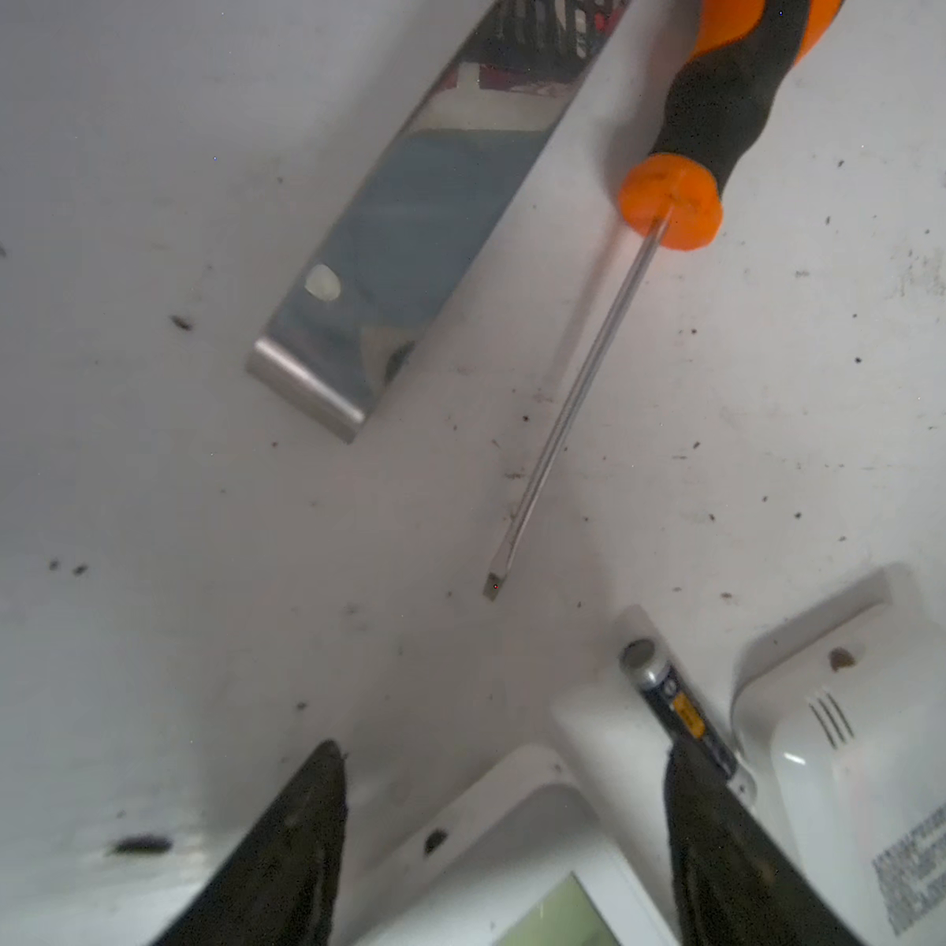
- Which horizontal direction does the shiny metal strip at <404, 246> take toward the orange-and-black screwdriver at <688, 122> in this image, right or left?
- Right.
- To close up the space between the gripper and the blue battery at <674, 705>, which way should the gripper move sideways?
- Right.
- As seen in the frame, should the blue battery at <674, 705> be carried up or down to reach the shiny metal strip at <404, 246>?
- Up.
- From the orange-and-black screwdriver at <688, 122>, is the blue battery at <674, 705> down or up in the frame?
- Down.
